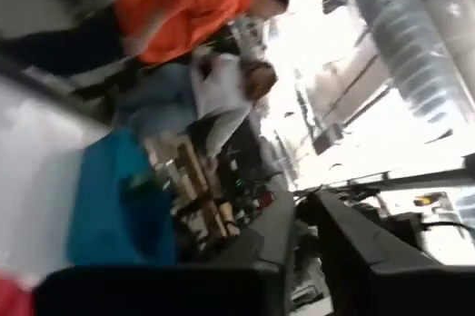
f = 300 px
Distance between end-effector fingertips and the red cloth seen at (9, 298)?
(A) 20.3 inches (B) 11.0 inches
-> (B)
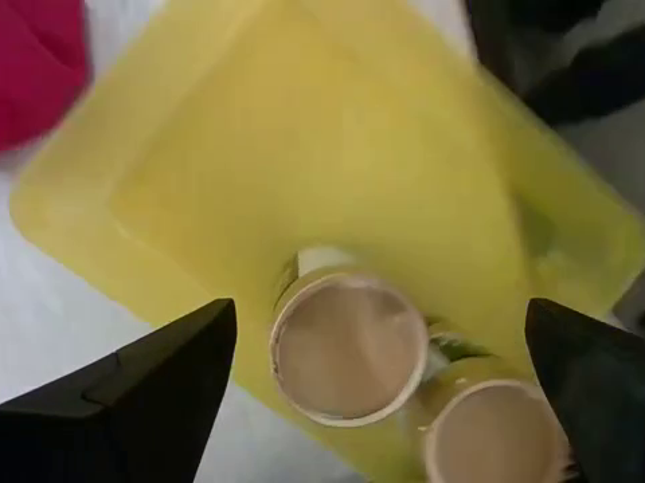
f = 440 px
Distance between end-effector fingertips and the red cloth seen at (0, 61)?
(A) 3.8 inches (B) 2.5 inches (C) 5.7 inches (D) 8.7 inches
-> (D)
